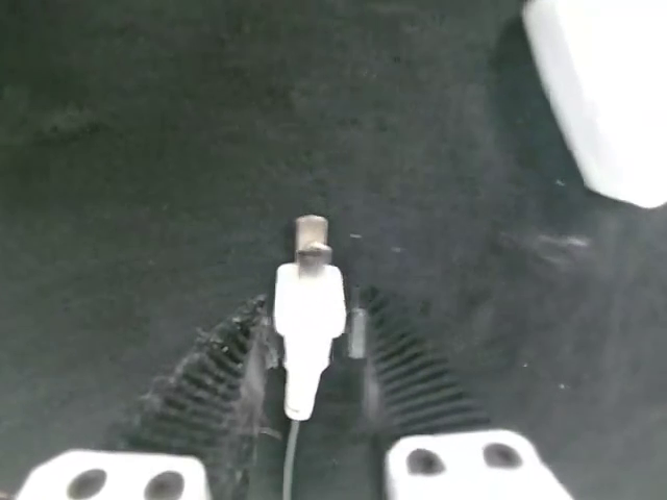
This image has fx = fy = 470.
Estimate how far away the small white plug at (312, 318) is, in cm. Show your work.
Real size: about 1.7 cm
Edges: (273, 318), (346, 318)
Size in pixels = 346 - 273 = 73 px
Depth = focal length * real size / size in pixels = 470 * 1.7 / 73 = 10.9 cm
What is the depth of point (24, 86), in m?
0.094
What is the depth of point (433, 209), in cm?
11.4
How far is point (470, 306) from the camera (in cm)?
12.4
